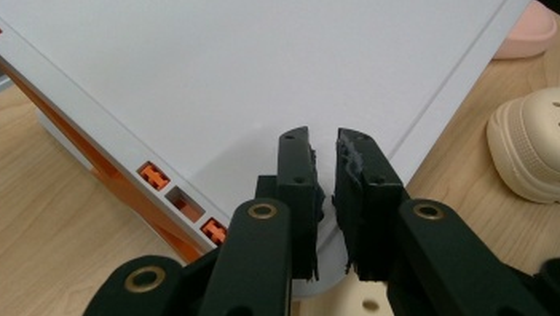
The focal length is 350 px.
Is the surface at [431, 79] farther from the camera than the surface at [284, 174], or is it the other way around?
(A) the surface at [284, 174]
(B) the surface at [431, 79]
(B) the surface at [431, 79]

How far back from the lens is the surface at [189, 51]?
(A) 3 centimetres
(B) 2 centimetres
(C) 12 centimetres
(D) 6 centimetres
(C) 12 centimetres

Work out how far the surface at [351, 23] is from the camera's viewpoint.
(A) 3 centimetres
(B) 14 centimetres
(C) 7 centimetres
(B) 14 centimetres

From the camera, how far is the surface at [329, 308]?
(A) 38 centimetres
(B) 25 centimetres
(C) 17 centimetres
(D) 11 centimetres
(B) 25 centimetres

Determine the distance from the surface at [189, 51] to the surface at [329, 308].
(A) 21 centimetres
(B) 14 centimetres
(A) 21 centimetres

I'd like the distance from the camera to the surface at [251, 230].
(A) 7 centimetres
(B) 5 centimetres
(A) 7 centimetres

I'd like to know the distance between the surface at [251, 230] and the surface at [431, 79].
(A) 11 centimetres
(B) 5 centimetres
(A) 11 centimetres

the depth at the surface at [404, 288]?
(A) 5 centimetres
(B) 8 centimetres
(C) 3 centimetres
(B) 8 centimetres

